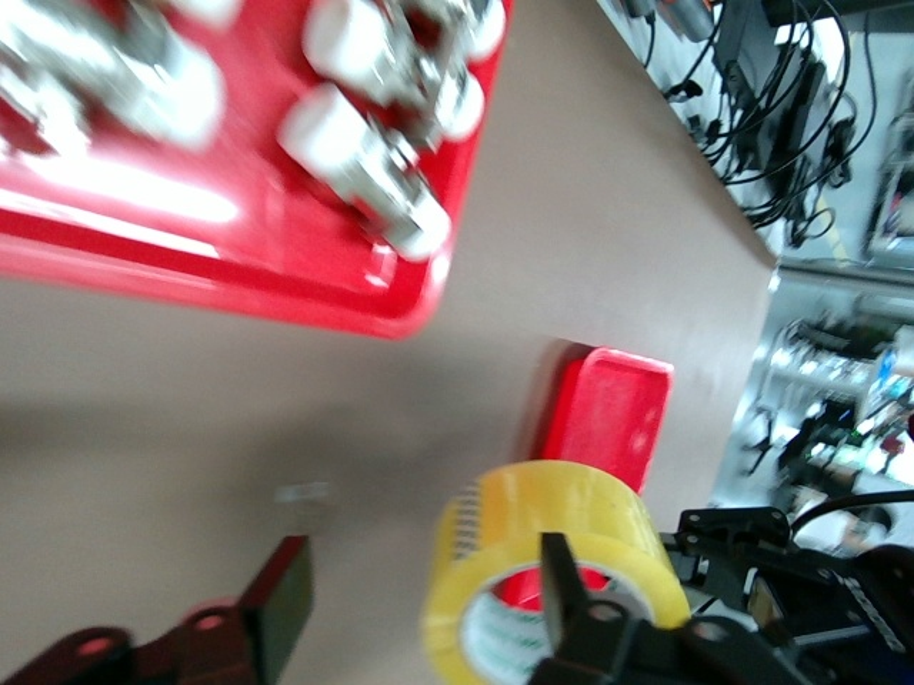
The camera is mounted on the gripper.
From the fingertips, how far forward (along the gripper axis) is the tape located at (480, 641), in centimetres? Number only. 8.3
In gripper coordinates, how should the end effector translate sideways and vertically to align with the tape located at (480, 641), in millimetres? right by 19, down by 81
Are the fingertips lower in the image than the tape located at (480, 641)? no
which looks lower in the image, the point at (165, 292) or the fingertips the fingertips
